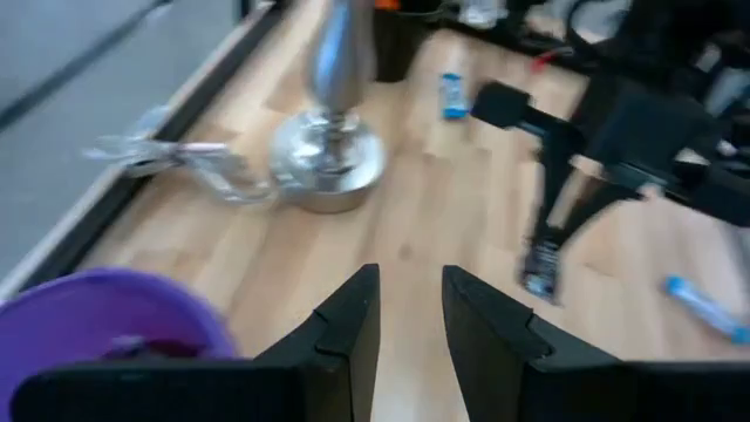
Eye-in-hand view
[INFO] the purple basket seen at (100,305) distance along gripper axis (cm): 10.8
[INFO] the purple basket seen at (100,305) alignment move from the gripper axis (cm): left: 18.7 / down: 8.0
